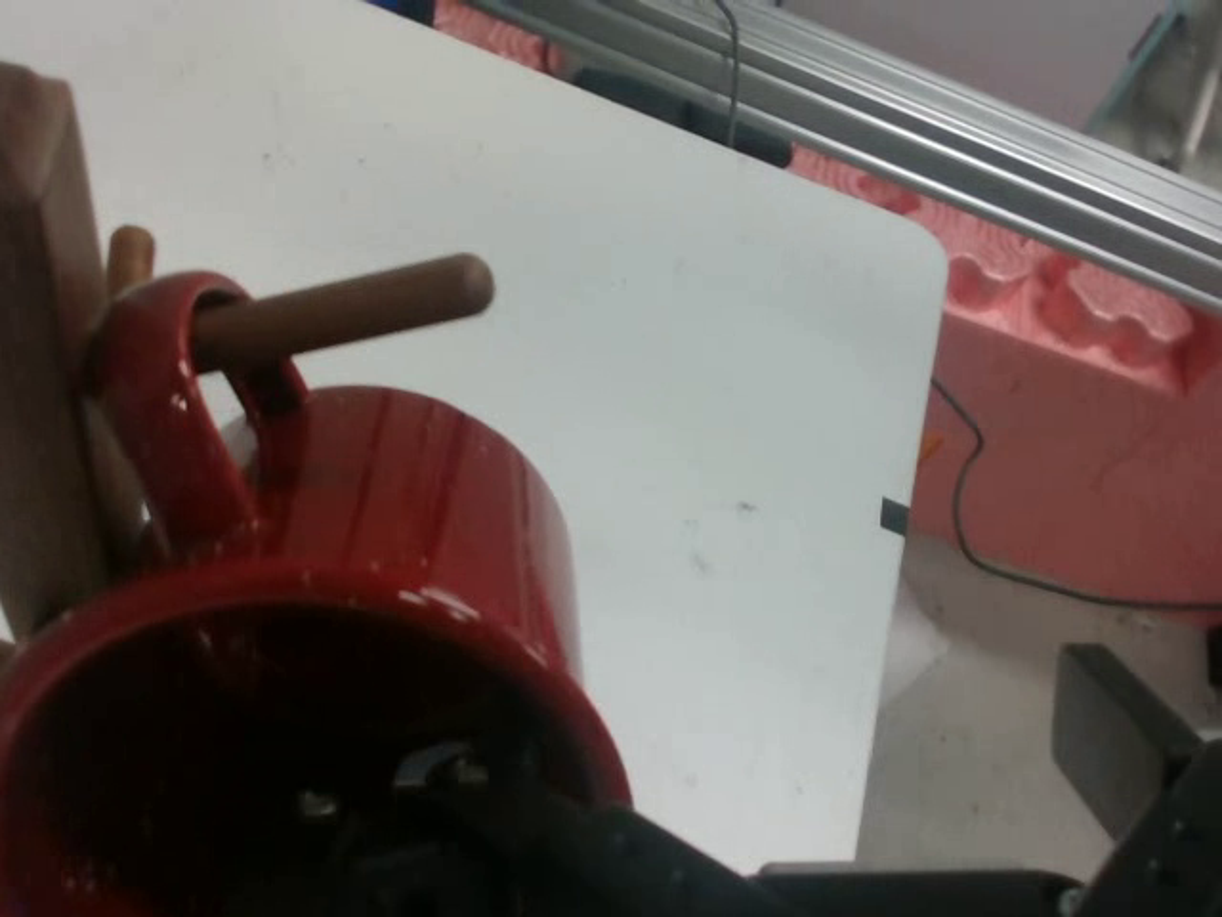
Operator: Estimate the actual length of the peg at (x=346, y=316). In centimeters, please. Use a full sentence.
Robot: At full length, the peg at (x=346, y=316) measures close to 4.6 cm.
